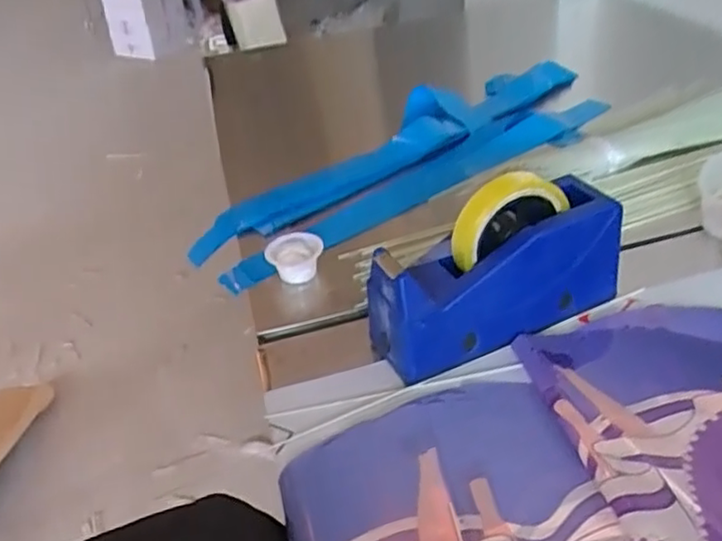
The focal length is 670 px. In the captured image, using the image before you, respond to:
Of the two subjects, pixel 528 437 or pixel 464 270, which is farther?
pixel 464 270

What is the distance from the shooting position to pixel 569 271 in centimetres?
52.4

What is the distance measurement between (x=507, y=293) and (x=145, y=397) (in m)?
0.881

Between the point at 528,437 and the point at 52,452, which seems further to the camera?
the point at 52,452

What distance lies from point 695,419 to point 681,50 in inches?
44.05

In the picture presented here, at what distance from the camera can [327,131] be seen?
1.545 meters

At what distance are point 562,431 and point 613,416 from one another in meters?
0.039

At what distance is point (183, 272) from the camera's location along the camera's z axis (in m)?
1.434

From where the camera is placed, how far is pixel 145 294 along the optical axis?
141.8 cm

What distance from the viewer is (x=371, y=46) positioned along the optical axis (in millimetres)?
1337

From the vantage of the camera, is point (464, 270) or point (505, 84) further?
point (505, 84)

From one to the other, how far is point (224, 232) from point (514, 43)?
3.373ft

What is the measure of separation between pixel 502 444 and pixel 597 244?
0.179m

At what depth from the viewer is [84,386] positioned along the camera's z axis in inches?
48.60

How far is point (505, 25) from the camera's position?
144.2 centimetres

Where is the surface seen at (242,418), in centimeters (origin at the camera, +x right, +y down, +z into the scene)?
(-19.4, 24.1, 108.7)

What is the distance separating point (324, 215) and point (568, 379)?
33.9cm

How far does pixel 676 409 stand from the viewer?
0.465 meters

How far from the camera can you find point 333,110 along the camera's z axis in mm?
1471

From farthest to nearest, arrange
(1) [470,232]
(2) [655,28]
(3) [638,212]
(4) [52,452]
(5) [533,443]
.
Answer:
(2) [655,28] > (4) [52,452] > (3) [638,212] > (1) [470,232] > (5) [533,443]

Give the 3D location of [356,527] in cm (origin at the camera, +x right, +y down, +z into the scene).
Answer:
(-0.3, 16.0, 41.6)

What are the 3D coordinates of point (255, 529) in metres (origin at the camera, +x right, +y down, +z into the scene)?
(-0.067, 0.164, 0.421)

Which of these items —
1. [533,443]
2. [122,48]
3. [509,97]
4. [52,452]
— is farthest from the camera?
[122,48]
